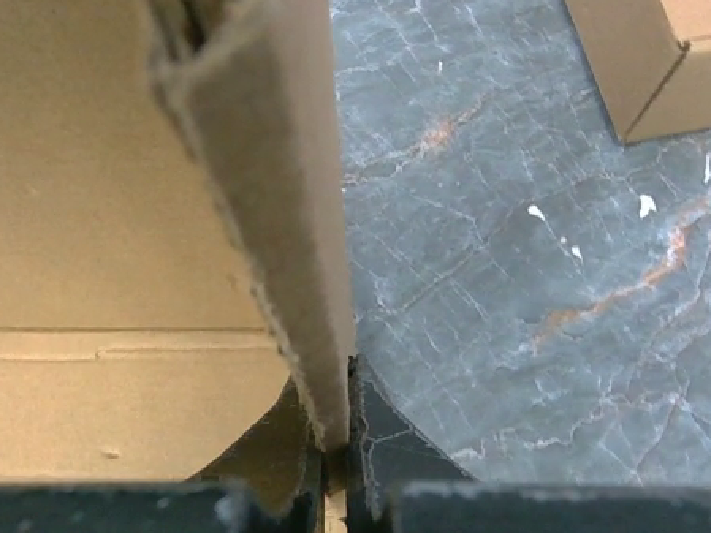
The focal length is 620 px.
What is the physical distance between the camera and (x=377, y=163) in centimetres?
28.3

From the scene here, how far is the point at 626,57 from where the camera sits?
0.258 metres

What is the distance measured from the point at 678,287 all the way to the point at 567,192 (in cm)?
6.0

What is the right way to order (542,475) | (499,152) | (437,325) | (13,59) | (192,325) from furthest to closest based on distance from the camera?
(499,152) → (437,325) → (542,475) → (192,325) → (13,59)

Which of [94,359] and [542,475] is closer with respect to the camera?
[94,359]

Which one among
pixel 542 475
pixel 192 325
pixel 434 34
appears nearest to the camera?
pixel 192 325

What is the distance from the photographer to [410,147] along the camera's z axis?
285 millimetres

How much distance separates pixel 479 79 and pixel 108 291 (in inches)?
7.76

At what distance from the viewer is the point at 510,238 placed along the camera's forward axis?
26.7 centimetres

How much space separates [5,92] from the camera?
0.120 metres

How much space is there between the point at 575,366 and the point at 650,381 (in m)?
0.029

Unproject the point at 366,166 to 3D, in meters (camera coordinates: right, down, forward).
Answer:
(0.005, -0.045, 0.282)

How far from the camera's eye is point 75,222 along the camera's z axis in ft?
0.517

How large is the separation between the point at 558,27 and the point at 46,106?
25.5 centimetres

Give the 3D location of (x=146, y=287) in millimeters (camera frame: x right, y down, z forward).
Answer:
(-63, 6, 184)

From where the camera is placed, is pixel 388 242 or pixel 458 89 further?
pixel 458 89

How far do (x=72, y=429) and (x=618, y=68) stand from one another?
0.256 meters

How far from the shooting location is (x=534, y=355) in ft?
0.819

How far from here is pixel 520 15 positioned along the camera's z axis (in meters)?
0.308

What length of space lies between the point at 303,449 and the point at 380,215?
19.3 centimetres

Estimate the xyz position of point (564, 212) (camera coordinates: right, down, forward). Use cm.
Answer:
(9.0, -2.3, 27.1)

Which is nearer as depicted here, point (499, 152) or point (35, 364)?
point (35, 364)

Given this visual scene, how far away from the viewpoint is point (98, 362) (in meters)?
0.204
